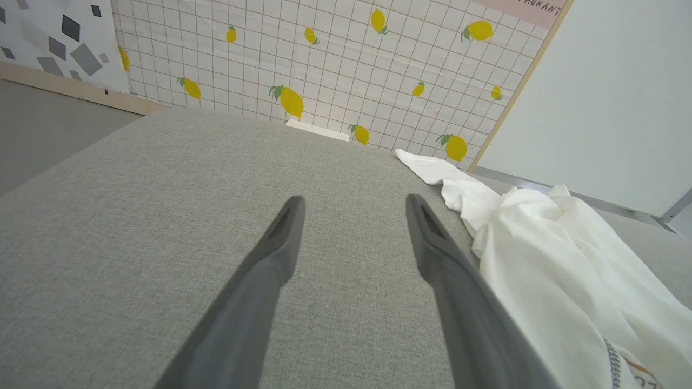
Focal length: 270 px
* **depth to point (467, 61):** 0.781 m.
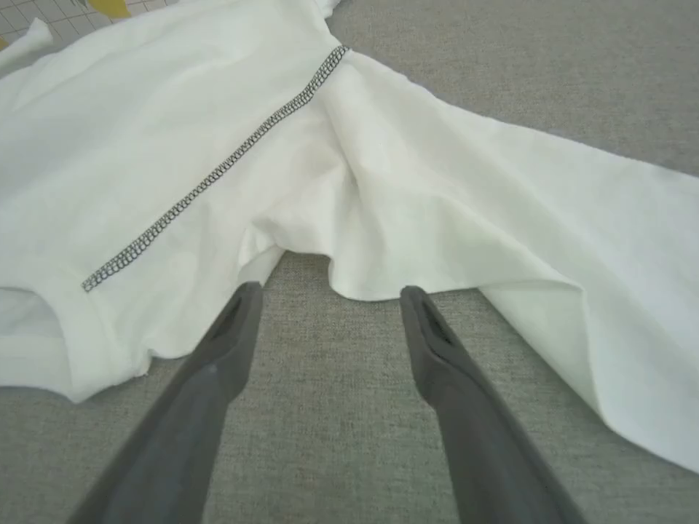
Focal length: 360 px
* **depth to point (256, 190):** 0.170 m.
